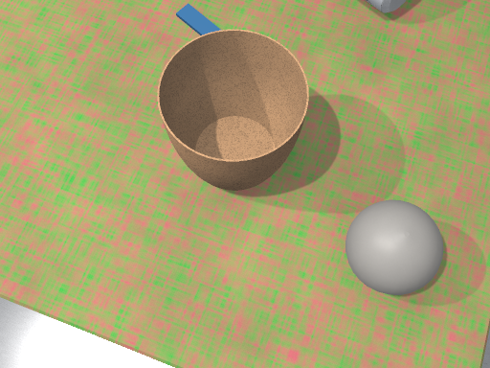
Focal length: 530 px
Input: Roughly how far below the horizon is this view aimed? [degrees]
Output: 69°.
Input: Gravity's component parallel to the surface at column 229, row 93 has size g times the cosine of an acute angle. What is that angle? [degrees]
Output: 15°.
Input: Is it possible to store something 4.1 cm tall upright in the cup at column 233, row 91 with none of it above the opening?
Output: Yep.
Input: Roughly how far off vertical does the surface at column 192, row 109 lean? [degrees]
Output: 14°.
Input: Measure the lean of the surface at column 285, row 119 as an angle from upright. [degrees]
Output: 13°.
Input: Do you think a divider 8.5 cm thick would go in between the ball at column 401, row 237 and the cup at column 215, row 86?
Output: Nope.
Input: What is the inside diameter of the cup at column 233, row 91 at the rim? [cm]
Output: 8.9 cm.
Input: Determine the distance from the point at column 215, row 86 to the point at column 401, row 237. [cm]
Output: 16.7 cm.
